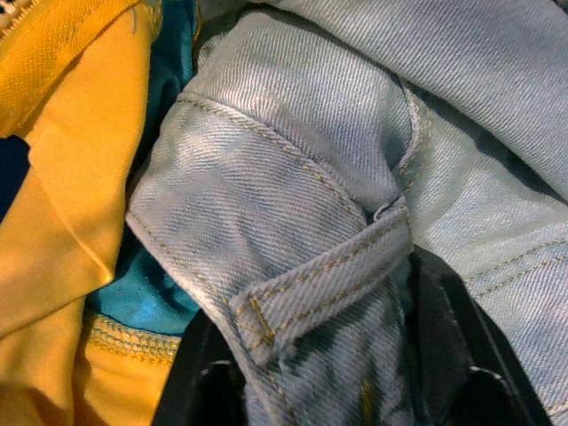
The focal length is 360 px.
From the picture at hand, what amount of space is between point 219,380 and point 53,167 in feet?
0.21

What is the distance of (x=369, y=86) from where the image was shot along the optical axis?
87 millimetres

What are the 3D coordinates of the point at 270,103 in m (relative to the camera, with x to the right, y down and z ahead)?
(-0.004, -0.025, 0.080)

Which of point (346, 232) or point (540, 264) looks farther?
point (540, 264)

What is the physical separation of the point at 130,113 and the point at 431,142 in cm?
8.0

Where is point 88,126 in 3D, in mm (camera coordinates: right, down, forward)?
(-47, -21, 84)

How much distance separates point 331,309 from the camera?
2.68 inches

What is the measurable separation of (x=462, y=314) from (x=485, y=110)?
1.91 inches

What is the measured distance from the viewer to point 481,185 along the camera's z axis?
10.8 cm

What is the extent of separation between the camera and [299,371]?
6.6 cm

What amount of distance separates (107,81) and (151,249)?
4.4 cm

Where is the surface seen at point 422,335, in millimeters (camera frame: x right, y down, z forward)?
(31, 28, 81)

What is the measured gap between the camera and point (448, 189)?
10.7 cm

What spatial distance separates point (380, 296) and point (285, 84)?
52 millimetres

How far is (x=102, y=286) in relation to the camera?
3.33 inches

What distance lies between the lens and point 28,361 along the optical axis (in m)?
0.09

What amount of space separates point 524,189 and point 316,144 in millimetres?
72

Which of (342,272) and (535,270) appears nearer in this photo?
(342,272)

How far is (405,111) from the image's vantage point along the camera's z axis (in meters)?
0.09

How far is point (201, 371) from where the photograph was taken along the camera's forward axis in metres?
0.06
